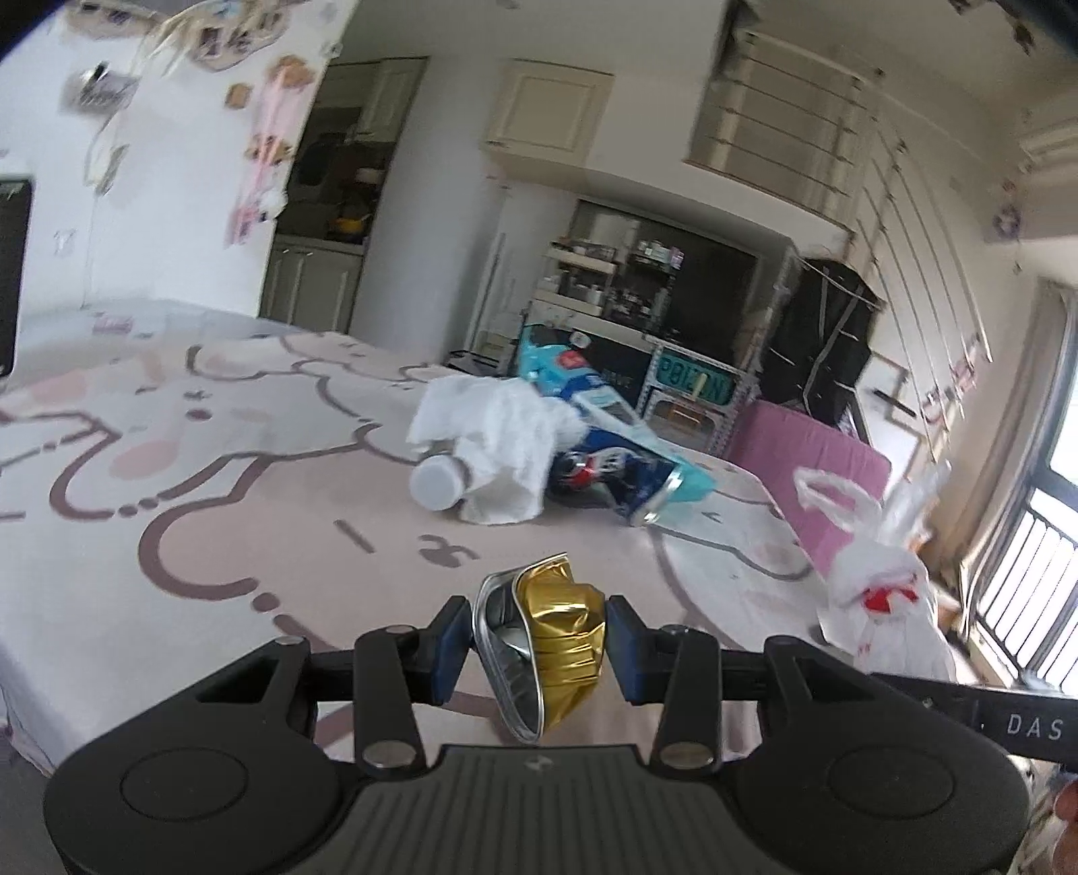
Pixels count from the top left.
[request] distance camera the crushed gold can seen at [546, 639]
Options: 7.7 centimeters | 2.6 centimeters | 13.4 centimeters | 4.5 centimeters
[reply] 13.4 centimeters
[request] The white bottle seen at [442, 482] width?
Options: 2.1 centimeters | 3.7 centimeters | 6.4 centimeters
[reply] 3.7 centimeters
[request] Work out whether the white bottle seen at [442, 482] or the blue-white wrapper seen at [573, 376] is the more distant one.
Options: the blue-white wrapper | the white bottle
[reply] the blue-white wrapper
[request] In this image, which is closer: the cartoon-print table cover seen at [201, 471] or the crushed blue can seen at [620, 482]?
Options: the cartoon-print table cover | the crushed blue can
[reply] the cartoon-print table cover
